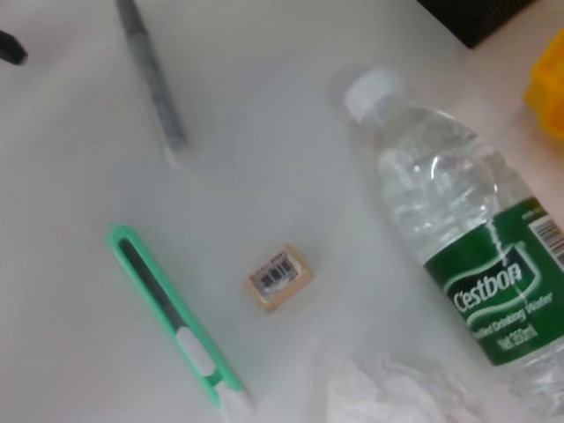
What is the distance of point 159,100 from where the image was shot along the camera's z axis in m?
0.314

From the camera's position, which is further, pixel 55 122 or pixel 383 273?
pixel 55 122

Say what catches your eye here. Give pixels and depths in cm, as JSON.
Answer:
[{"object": "art knife", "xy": [167, 316], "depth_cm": 28.0}, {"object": "glue", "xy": [149, 70], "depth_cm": 32.0}, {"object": "bottle", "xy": [457, 237], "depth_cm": 23.2}, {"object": "eraser", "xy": [277, 277], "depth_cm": 27.3}]

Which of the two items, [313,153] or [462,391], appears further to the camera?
[313,153]

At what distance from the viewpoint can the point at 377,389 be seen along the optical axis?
254 millimetres

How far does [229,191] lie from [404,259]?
104mm

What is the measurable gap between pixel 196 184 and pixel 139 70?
0.259ft

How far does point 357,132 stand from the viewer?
0.303m

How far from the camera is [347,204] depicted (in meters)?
0.291

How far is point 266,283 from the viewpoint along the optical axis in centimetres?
27.3

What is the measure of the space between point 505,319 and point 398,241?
7.4 centimetres

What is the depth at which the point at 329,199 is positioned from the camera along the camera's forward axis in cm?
29.4

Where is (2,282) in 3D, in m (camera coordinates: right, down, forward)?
(-0.161, 0.039, 0.303)

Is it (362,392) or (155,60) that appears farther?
(155,60)

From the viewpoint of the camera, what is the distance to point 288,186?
0.299 m

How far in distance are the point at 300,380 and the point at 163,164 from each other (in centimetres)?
14.4

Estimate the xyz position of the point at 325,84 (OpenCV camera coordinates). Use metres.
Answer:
(0.022, -0.076, 0.315)

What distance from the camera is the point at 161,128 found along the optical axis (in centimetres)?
30.9
